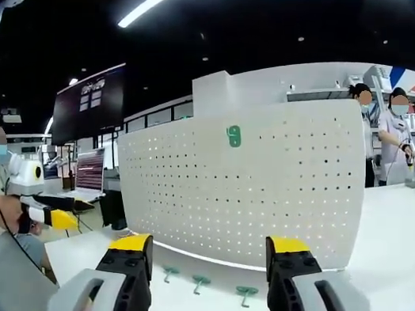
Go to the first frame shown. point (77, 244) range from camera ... 0.390 metres
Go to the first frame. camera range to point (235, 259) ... 0.348 metres
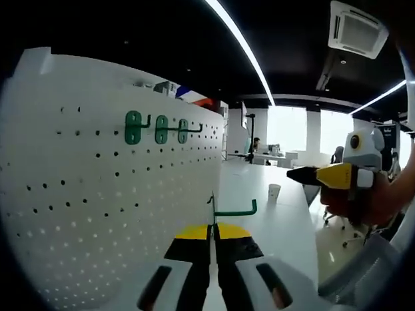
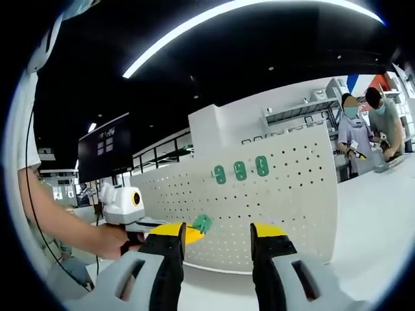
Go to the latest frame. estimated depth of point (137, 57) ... 1.123 metres
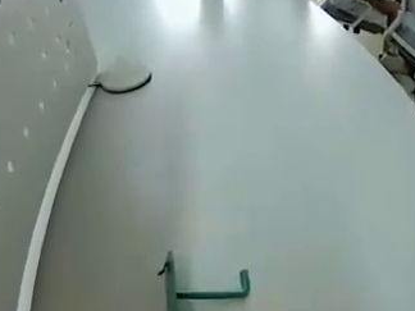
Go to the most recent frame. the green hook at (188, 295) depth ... 0.121 metres
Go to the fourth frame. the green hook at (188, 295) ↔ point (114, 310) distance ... 0.040 metres
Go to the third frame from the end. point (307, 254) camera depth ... 0.259 metres
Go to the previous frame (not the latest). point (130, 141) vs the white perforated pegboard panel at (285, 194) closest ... The white perforated pegboard panel at (285, 194)
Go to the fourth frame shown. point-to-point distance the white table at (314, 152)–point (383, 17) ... 2.017 metres
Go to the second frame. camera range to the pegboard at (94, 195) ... 0.124 metres
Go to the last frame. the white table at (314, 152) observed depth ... 0.189 metres
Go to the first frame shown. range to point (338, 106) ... 0.237 metres
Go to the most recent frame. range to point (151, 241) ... 0.143 metres
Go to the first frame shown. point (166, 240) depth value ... 0.456 metres
